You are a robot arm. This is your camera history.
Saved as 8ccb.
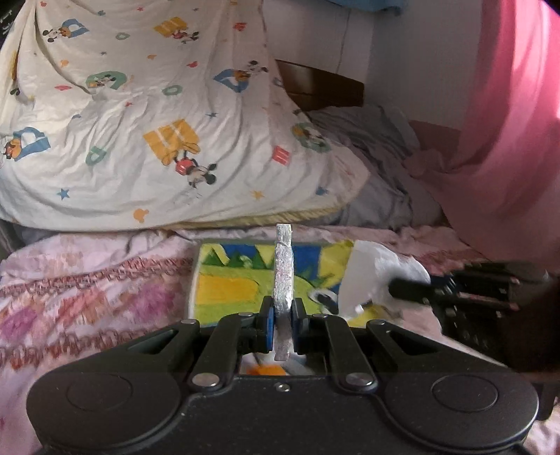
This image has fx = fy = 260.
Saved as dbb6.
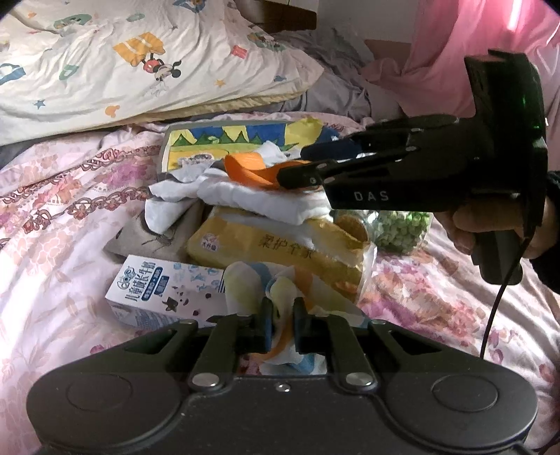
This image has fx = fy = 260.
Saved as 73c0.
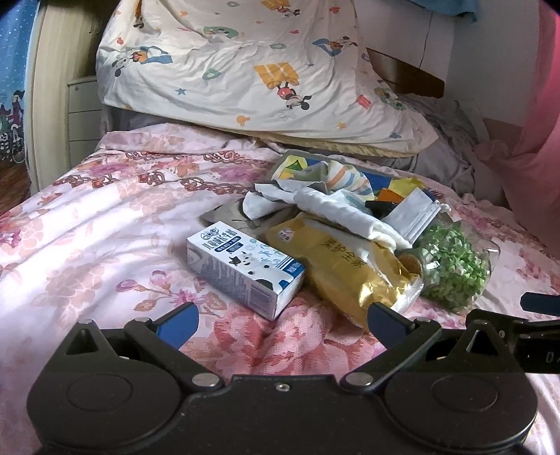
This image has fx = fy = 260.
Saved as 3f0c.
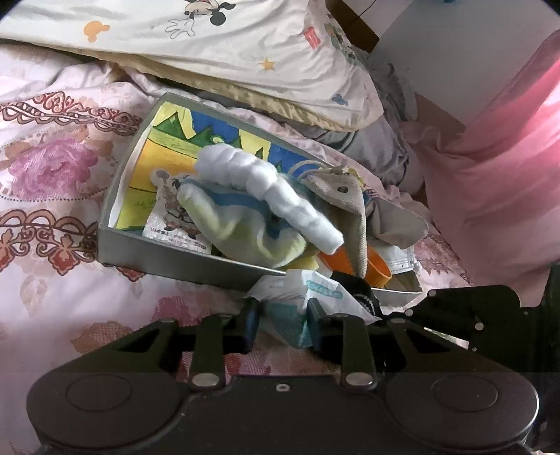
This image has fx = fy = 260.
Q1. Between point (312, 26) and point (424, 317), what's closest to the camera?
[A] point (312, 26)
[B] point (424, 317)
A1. [B] point (424, 317)

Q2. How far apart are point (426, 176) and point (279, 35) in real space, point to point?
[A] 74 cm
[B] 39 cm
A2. [A] 74 cm

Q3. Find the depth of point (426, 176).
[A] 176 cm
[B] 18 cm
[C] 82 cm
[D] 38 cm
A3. [C] 82 cm

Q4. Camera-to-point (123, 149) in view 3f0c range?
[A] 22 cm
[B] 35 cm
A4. [A] 22 cm

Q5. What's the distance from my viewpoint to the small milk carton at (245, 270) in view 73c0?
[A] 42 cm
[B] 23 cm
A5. [B] 23 cm

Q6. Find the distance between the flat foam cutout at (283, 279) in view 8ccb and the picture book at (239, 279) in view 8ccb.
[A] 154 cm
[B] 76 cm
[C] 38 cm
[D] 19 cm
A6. [C] 38 cm

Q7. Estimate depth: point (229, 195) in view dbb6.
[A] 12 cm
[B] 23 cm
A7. [B] 23 cm

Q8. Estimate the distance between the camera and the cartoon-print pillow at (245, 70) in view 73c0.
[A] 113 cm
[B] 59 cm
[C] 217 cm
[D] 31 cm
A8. [B] 59 cm

